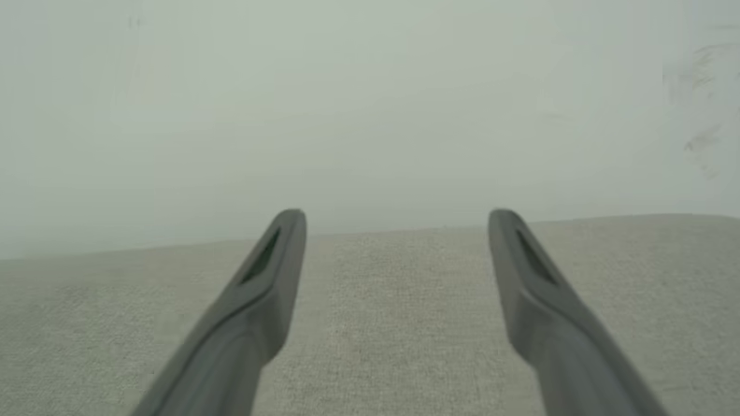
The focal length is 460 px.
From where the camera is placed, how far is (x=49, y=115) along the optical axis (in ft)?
2.196

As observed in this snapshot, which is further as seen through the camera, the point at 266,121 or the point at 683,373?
the point at 266,121

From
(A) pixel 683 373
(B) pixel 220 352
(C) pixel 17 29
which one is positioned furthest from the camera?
(C) pixel 17 29

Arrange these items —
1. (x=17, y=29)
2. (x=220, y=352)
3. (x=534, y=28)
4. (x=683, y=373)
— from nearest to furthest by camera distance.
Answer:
(x=220, y=352) < (x=683, y=373) < (x=534, y=28) < (x=17, y=29)

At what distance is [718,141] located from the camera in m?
0.578

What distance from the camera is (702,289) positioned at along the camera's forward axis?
1.102ft

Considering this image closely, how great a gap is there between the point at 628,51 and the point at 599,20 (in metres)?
0.056

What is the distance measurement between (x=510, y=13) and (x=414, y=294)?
382 millimetres

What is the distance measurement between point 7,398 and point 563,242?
46.1 cm

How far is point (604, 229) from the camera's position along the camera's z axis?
444 mm

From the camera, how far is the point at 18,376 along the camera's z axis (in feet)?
1.121

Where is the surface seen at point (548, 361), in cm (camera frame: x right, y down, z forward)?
(3.0, 2.6, 7.6)

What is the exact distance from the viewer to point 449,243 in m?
0.454

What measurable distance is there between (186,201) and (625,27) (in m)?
0.650

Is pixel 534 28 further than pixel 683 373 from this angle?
Yes

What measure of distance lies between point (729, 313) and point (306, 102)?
510 mm

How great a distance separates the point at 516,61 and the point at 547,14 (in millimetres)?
65

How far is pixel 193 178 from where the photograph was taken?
2.237ft

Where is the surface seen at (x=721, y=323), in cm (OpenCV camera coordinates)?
(24.5, 8.1, 30.1)

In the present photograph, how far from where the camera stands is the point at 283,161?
656mm

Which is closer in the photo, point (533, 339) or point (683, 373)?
point (533, 339)

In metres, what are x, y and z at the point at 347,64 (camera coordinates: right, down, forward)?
(-0.029, -0.188, 0.593)

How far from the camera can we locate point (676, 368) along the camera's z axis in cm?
27.2
